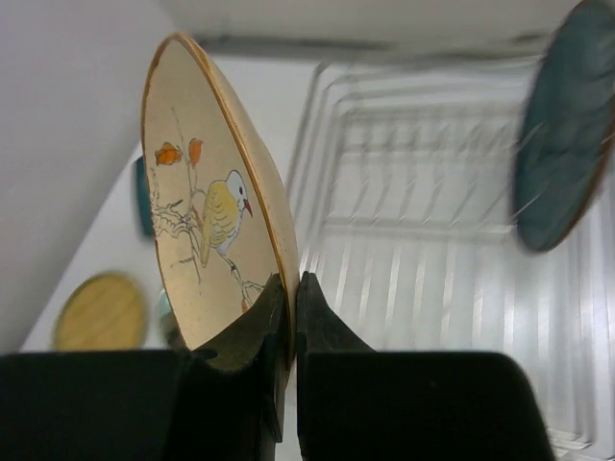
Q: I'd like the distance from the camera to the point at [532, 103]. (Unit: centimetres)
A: about 37.5 centimetres
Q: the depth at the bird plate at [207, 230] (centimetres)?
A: about 21.6 centimetres
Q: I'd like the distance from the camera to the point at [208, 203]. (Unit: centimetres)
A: about 20.6 centimetres
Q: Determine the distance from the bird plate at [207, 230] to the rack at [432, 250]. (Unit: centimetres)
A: about 31.1 centimetres
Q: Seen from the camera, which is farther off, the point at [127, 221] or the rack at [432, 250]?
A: the point at [127, 221]
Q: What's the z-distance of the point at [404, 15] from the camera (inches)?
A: about 21.2 inches
